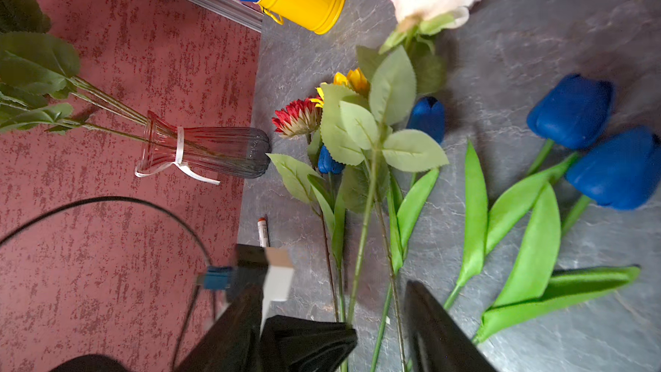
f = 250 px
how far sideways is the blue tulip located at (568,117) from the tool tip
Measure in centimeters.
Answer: Probably 14.3cm to the right.
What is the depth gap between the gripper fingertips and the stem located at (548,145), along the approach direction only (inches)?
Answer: Looks like 3.6in.
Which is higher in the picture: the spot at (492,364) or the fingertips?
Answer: In the picture, the fingertips appear higher than the spot at (492,364).
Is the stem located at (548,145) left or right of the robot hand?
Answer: The stem located at (548,145)? right.
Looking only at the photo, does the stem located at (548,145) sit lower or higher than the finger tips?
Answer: In the photo, the stem located at (548,145) appears higher than the finger tips.
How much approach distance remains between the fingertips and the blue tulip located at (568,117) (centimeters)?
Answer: About 8.3cm, forward only.
